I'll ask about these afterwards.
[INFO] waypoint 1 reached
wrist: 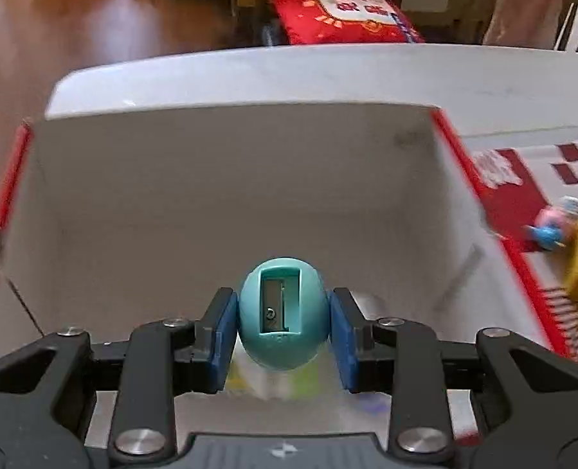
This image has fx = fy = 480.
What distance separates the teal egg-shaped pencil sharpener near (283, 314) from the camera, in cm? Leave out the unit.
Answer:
13.4
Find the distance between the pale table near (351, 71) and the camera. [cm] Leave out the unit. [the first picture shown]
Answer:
52.2
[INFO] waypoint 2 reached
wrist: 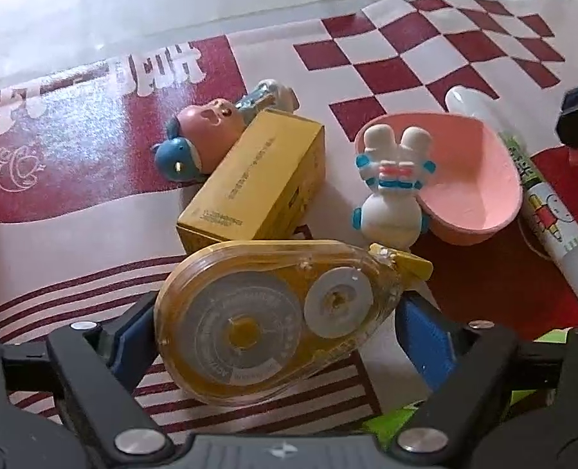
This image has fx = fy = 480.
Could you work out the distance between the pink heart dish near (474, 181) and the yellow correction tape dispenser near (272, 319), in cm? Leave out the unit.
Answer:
11.6
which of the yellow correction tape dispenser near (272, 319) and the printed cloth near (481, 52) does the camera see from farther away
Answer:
printed cloth
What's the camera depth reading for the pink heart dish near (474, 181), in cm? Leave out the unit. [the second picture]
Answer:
19.7
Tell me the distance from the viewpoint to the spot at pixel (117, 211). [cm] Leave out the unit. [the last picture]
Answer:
20.7
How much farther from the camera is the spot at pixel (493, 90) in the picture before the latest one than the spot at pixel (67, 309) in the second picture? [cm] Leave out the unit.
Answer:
35.7
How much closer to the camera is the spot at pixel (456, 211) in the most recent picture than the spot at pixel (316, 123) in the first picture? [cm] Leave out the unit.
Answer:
12.4
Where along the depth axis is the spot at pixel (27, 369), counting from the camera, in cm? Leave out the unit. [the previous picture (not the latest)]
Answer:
8.5
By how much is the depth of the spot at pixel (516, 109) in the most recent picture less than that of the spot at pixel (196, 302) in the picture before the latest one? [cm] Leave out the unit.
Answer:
8.3
